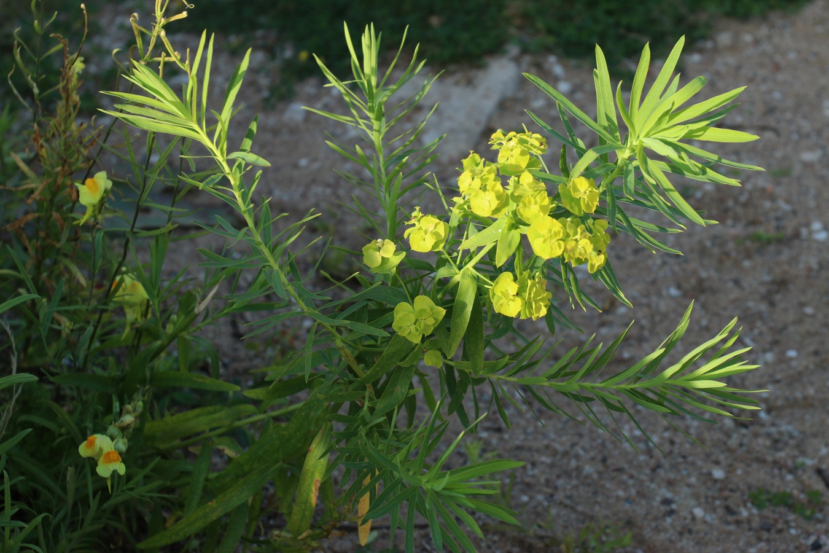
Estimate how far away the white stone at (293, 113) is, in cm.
319.7
